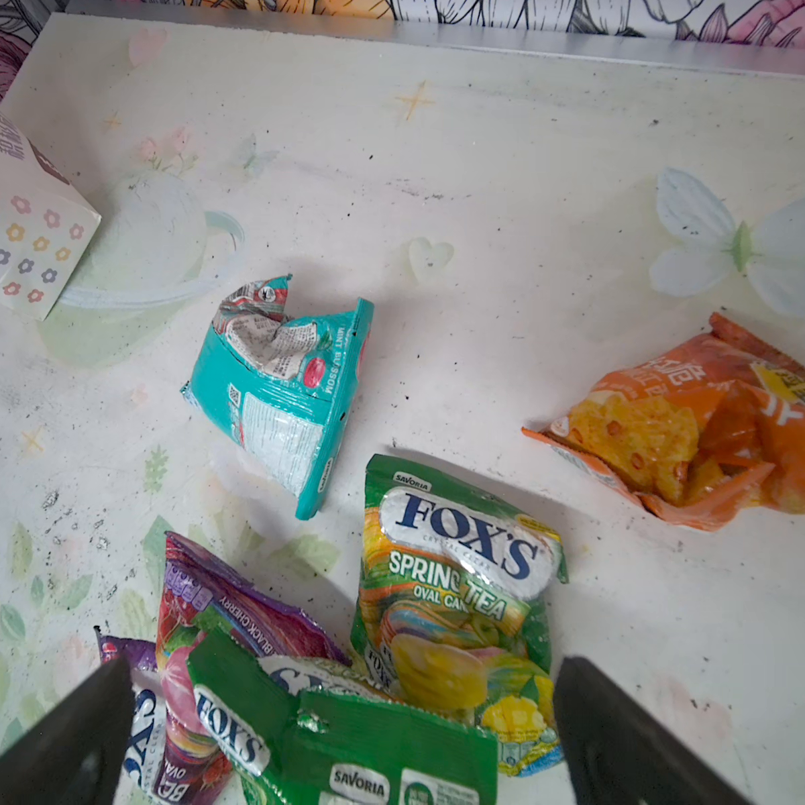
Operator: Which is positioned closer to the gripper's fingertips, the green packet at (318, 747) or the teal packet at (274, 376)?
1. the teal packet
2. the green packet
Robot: 2
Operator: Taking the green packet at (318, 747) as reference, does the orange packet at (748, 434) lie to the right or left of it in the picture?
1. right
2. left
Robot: 1
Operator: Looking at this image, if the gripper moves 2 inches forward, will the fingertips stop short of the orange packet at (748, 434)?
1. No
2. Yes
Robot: 2
